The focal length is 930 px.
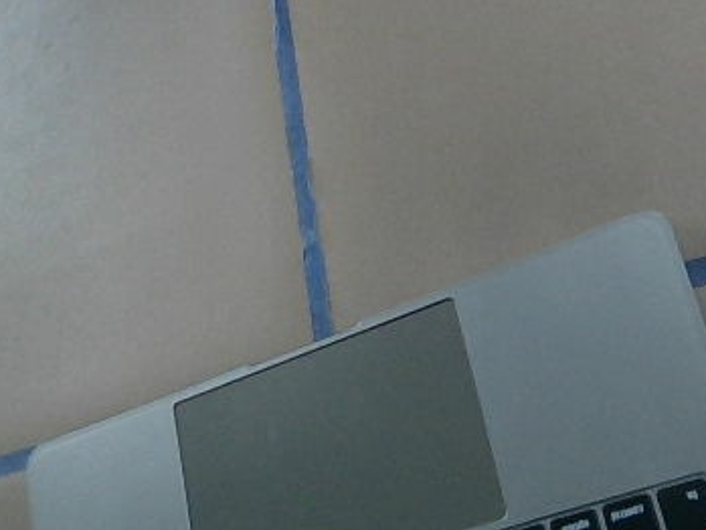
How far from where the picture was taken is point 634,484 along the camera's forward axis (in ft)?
0.988

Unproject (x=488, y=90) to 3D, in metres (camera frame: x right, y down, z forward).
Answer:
(0.055, -0.071, 0.378)

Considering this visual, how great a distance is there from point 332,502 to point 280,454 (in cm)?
3.2

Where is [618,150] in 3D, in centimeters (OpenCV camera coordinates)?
(9.9, -4.3, 34.3)

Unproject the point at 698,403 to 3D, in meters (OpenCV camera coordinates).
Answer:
(0.114, 0.046, 0.297)

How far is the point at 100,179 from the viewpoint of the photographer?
0.477 meters

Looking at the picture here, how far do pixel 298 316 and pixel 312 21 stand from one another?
138mm

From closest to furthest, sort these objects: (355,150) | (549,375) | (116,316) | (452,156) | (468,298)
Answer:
(549,375) < (468,298) < (452,156) < (355,150) < (116,316)

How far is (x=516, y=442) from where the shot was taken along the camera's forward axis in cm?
32.6

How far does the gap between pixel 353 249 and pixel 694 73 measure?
0.151m

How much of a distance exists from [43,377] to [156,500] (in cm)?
10.0

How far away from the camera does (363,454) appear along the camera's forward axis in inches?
14.03

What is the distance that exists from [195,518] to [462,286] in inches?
5.80

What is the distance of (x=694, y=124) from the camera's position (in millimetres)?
331

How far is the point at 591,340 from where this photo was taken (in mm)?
322

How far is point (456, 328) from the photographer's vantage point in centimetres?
35.0

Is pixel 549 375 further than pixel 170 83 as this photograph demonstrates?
No

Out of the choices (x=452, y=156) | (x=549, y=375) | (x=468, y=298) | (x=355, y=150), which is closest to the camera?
(x=549, y=375)

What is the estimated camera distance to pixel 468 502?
33.0cm

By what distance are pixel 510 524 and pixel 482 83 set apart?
17.6 cm

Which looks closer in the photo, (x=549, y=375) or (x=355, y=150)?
(x=549, y=375)

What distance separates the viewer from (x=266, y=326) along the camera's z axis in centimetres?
40.5
